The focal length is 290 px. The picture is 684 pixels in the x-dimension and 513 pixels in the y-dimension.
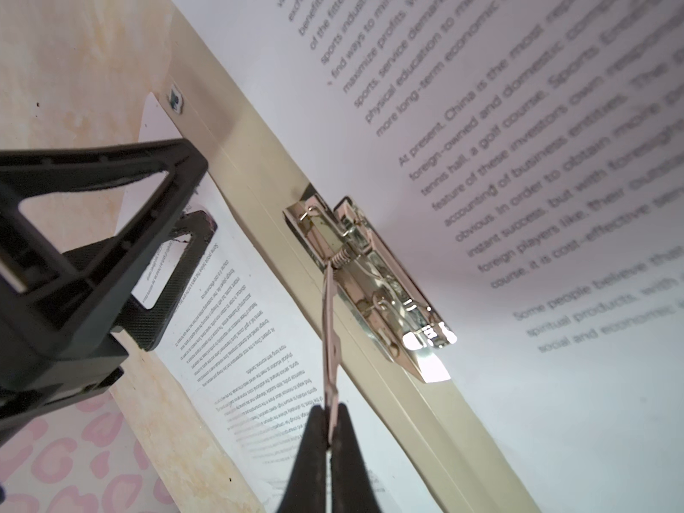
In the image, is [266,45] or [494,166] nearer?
[494,166]

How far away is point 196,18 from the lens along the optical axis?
5.38 inches

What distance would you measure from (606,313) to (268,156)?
0.142 metres

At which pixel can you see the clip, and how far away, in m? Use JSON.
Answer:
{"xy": [367, 266], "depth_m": 0.129}

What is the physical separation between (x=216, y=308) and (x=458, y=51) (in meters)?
0.198

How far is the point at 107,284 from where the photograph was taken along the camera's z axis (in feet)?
0.276

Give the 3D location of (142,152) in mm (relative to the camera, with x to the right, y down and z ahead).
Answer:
(-77, -37, 106)

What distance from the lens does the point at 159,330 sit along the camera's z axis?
6.02 inches

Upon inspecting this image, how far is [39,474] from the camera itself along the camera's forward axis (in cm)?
43.2

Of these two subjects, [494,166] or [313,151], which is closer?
[494,166]

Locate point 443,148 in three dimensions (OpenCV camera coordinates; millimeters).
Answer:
(35, -35, 101)

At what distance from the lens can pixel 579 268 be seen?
94mm

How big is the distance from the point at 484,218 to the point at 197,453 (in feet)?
1.301

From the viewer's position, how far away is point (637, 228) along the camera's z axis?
85 millimetres

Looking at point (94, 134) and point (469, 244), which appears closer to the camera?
point (469, 244)

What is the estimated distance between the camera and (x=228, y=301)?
7.72 inches

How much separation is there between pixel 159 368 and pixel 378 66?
1.142 feet

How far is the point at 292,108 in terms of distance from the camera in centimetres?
12.4
